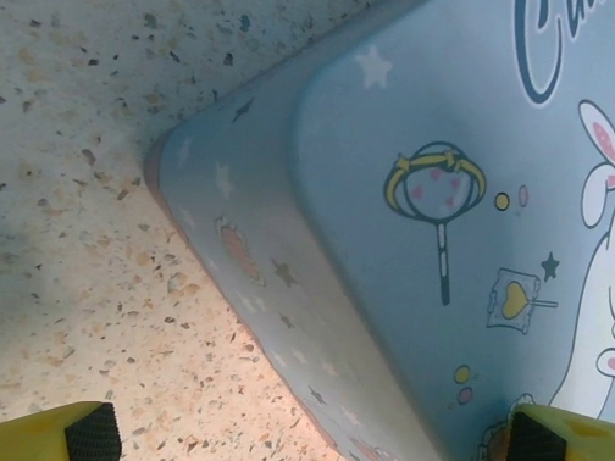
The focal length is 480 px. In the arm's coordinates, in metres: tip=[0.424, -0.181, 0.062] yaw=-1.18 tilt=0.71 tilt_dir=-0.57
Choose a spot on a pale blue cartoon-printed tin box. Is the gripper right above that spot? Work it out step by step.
Pale blue cartoon-printed tin box: pixel (438, 211)
Where the gripper would land: (203, 360)
Offset right in the image ≈ 0.008 m
Offset up in the image ≈ 0.042 m
Image right, in the arm's axes = (cos(yaw), sin(yaw)) = (cos(-1.18), sin(-1.18)) = (0.381, -0.925)
Image up, in the arm's axes = (-sin(yaw), cos(yaw)) = (0.925, 0.381)
Move = offset right × image right + offset up × image up = 0.008 × (0.381, -0.925) + 0.042 × (0.925, 0.381) = (0.042, 0.009) m
Goal = tip + move = (0.424, -0.181) + (0.042, 0.009) = (0.466, -0.172) m
Distance to move = √(0.042² + 0.009²) = 0.043 m
Lined up (within 0.02 m)? 0.043 ≥ 0.02, so no
